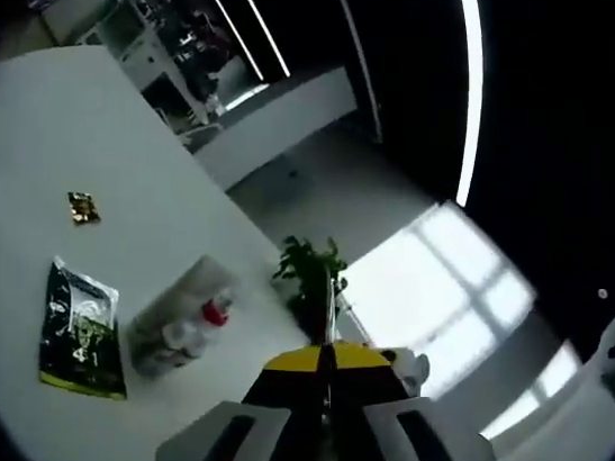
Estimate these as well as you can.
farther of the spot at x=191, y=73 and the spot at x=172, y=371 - The spot at x=191, y=73
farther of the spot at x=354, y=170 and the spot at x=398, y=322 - The spot at x=354, y=170
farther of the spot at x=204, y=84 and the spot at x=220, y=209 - The spot at x=204, y=84
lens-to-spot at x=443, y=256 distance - 2.33m
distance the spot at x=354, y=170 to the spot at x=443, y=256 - 1.77m
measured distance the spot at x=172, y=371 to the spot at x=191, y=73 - 3.63m
